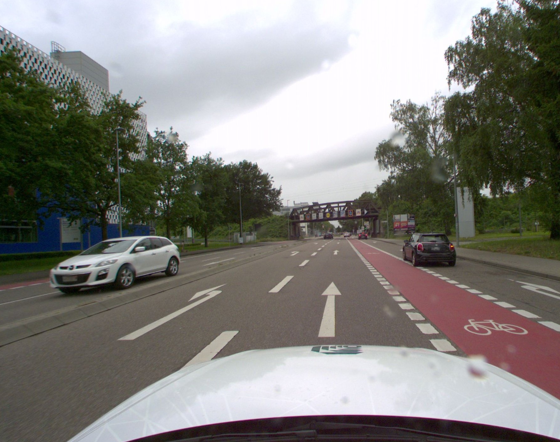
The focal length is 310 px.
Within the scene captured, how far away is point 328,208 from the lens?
245ft

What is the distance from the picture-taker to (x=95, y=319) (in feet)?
20.9

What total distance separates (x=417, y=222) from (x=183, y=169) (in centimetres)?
3882

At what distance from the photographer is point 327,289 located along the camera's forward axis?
7.94 m

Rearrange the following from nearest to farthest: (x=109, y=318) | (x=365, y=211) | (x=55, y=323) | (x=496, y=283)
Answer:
(x=55, y=323) < (x=109, y=318) < (x=496, y=283) < (x=365, y=211)

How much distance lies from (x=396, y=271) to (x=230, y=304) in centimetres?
672

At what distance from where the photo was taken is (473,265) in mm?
11581

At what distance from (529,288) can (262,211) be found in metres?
51.2

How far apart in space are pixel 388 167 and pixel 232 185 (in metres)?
25.8

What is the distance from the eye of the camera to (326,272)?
11360 millimetres

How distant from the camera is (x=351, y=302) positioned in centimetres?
654

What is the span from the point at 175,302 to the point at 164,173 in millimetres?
31785

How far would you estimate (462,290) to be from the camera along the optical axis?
6.94m

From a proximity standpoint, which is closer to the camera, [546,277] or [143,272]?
[546,277]

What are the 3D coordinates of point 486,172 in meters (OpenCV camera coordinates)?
(12.02, -2.80, 16.13)

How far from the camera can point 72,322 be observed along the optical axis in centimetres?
618

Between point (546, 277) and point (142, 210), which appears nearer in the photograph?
point (546, 277)

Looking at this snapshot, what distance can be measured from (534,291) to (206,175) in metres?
45.0

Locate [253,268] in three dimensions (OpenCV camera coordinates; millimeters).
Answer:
(-1082, 2077, 13937)

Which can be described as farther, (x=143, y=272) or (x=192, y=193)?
(x=192, y=193)

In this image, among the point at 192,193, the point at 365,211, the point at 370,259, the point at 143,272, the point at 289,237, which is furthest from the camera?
the point at 289,237

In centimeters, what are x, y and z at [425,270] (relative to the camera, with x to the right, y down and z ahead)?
(550, 184, 1077)

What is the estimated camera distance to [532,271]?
8828 millimetres
